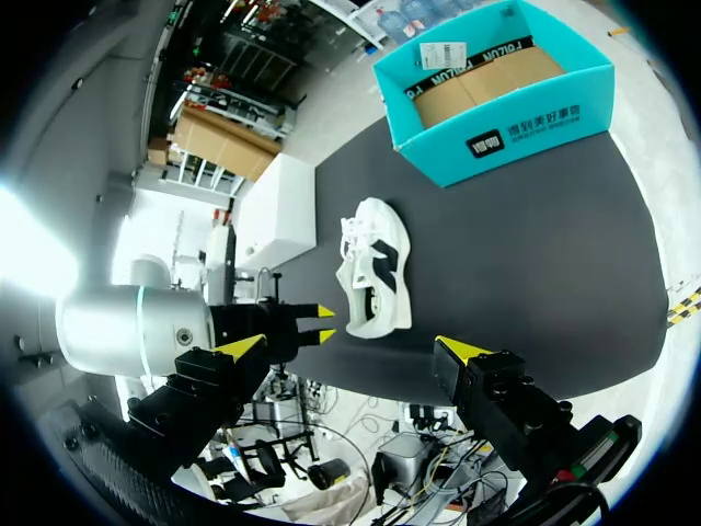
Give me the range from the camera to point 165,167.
approximately 12.3 ft

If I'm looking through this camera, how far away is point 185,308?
approximately 0.6 ft

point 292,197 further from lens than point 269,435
no

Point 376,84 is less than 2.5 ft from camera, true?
no

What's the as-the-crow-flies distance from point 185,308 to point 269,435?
approximately 8.2 ft

